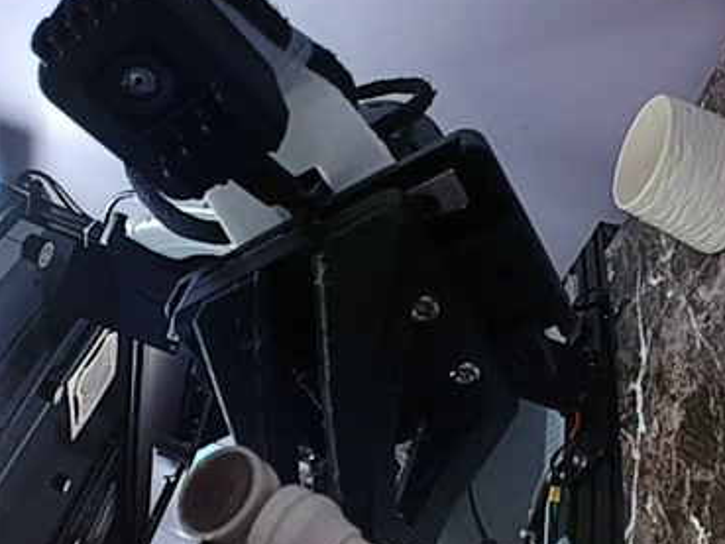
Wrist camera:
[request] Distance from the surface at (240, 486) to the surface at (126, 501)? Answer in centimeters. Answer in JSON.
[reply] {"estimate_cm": 465.0}
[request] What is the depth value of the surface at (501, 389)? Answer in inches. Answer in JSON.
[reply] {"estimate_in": 6.5}
